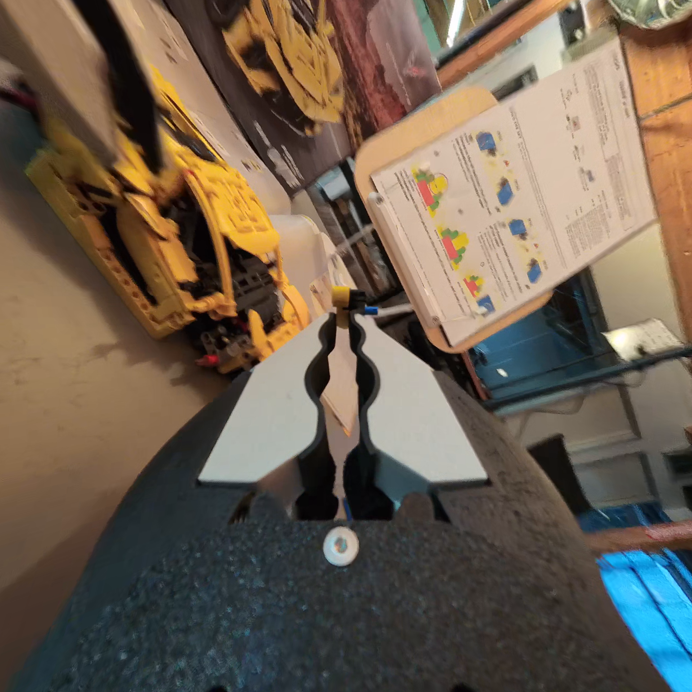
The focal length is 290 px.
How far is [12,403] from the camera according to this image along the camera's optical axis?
114 millimetres

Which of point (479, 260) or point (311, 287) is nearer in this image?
point (311, 287)

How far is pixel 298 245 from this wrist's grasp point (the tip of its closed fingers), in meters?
0.234

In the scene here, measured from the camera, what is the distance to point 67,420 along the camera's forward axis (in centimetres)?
12.6

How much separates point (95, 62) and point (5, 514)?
0.146 metres

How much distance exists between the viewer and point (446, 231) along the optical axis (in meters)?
0.440

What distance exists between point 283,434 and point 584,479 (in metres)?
6.152

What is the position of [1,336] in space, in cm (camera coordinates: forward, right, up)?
(11.9, -14.1, 0.4)

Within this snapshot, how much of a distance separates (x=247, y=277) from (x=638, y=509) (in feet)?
22.818

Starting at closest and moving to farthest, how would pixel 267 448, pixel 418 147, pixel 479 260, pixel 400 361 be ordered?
pixel 267 448, pixel 400 361, pixel 418 147, pixel 479 260

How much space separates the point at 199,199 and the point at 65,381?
0.367 ft

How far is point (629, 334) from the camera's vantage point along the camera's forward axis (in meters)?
2.140

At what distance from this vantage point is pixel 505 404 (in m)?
0.689

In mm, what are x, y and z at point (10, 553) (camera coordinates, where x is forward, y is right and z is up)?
(100, -115, -71)

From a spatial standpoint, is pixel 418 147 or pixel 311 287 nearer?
pixel 311 287

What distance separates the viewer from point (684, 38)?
2460mm

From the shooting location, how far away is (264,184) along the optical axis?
0.364 metres

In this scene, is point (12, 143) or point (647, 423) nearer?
point (12, 143)

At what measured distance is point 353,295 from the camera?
0.455ft

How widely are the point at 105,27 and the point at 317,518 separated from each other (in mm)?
296

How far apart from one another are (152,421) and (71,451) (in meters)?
0.036

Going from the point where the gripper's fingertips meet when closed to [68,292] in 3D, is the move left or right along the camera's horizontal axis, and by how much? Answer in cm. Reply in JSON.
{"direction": "left", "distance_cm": 13.9}

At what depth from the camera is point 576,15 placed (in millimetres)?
2562

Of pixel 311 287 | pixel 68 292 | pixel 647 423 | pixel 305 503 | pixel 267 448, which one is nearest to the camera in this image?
pixel 267 448

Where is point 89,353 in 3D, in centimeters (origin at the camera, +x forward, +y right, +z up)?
(14.4, -12.7, -0.4)

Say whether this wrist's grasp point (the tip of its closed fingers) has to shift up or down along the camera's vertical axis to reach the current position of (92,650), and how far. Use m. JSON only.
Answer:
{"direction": "down", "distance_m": 0.056}

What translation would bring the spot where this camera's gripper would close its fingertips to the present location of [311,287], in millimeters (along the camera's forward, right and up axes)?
(234, -44, 63)
